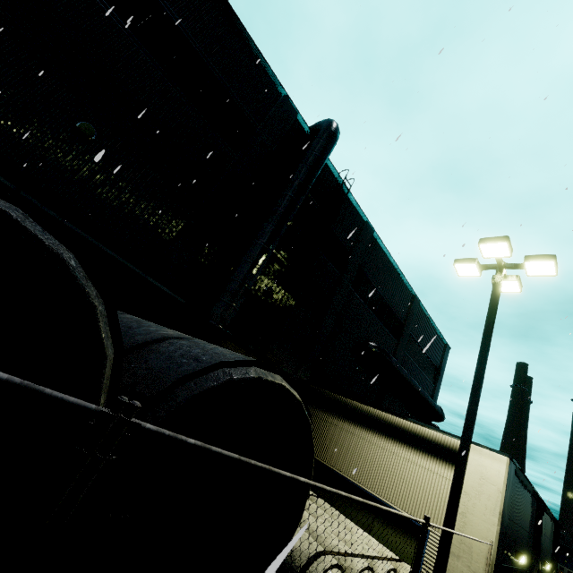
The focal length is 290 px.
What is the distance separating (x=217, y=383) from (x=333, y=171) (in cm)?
1497

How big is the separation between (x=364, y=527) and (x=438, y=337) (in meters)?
19.8

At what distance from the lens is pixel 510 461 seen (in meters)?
7.51

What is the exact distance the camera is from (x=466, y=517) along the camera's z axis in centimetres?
725

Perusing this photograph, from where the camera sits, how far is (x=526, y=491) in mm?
10438

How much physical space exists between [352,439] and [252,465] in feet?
31.9

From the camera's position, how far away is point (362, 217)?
1702 cm

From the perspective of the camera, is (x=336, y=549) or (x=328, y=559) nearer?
(x=328, y=559)

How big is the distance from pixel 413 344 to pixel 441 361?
18.2ft

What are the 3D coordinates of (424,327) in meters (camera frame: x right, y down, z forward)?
(11.19, 3.29, 23.17)

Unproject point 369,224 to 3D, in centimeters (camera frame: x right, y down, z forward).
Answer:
(497, -374, 1720)

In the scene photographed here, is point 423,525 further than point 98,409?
Yes

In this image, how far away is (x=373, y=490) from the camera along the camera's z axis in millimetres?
9047

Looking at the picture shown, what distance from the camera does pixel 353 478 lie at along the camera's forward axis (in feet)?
31.5

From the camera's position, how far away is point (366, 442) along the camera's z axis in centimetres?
1001

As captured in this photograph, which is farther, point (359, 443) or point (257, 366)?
point (359, 443)

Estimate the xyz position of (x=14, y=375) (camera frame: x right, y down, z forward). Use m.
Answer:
(-3.36, 1.10, 3.54)

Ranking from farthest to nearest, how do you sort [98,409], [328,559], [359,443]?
[359,443], [328,559], [98,409]

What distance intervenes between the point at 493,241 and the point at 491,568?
7876 mm

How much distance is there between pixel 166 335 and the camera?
3.28 m

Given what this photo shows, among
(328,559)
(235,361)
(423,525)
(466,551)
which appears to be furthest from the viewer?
(466,551)

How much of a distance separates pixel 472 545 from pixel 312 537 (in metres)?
4.47

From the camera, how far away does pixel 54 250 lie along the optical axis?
1.45 metres
